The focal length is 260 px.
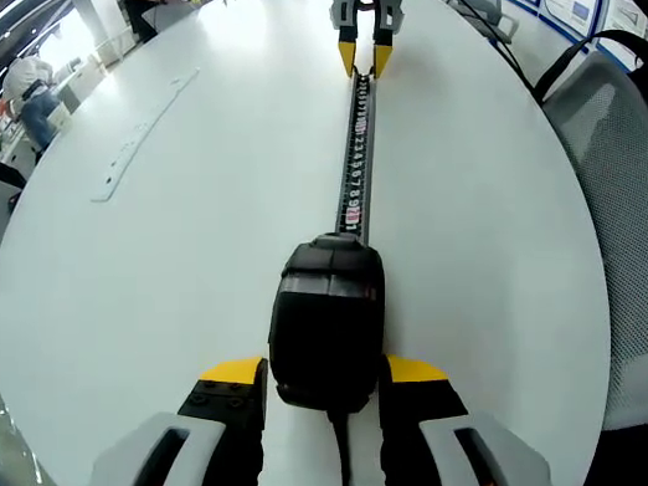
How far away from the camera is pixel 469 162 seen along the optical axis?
0.217 m

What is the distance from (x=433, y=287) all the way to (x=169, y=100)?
18.19 inches

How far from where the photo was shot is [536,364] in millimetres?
134

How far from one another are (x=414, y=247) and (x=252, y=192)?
144mm

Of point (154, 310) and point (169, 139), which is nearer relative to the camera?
point (154, 310)

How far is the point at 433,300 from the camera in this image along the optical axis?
0.553 ft

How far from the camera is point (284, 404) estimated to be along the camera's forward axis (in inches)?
5.85

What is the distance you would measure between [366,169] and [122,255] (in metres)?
0.257

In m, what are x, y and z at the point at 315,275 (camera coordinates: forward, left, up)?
(0.093, 0.003, -0.012)

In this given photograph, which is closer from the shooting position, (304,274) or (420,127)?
(304,274)

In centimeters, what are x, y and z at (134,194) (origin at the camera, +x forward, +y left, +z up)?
(24.6, 22.3, 5.5)

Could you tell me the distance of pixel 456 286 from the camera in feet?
0.559

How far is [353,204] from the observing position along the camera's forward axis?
0.203 metres

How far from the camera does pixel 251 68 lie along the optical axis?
1.110ft

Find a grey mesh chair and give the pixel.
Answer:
(641, 220)

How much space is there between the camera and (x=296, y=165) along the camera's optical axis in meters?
0.232

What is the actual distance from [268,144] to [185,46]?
57.4 centimetres

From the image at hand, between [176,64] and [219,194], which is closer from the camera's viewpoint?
[219,194]
